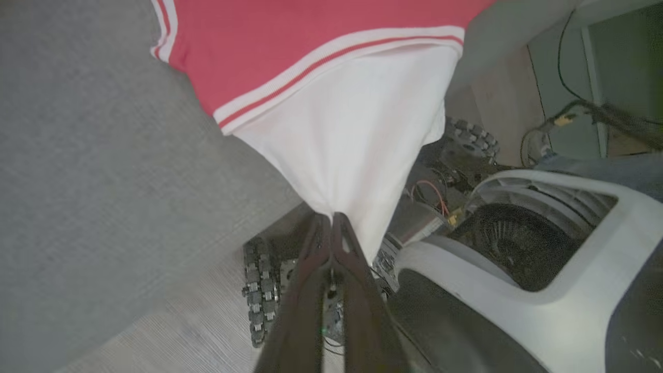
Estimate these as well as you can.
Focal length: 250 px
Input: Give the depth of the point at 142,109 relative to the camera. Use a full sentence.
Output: Looking through the camera, the point at 142,109 is about 17.7 cm away.
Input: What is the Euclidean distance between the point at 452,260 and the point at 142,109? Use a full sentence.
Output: The vector from the point at 452,260 to the point at 142,109 has a length of 28.4 cm.
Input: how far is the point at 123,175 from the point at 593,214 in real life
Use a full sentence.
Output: The vector from the point at 593,214 to the point at 123,175 has a length of 43.0 cm.
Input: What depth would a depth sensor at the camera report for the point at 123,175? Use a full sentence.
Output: The point at 123,175 appears at a camera distance of 18.3 cm.
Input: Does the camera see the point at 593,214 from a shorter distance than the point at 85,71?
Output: no
